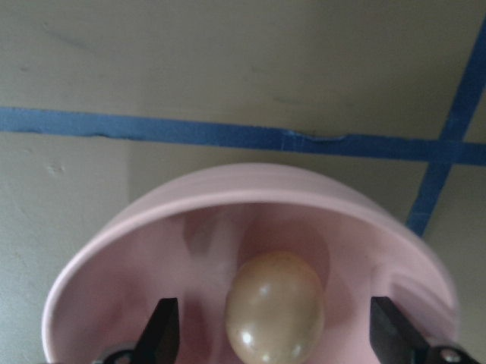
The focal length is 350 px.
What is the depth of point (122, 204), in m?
0.151
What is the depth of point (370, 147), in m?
0.139
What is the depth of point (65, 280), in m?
0.105
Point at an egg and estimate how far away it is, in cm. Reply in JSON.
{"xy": [274, 312], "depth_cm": 13.7}
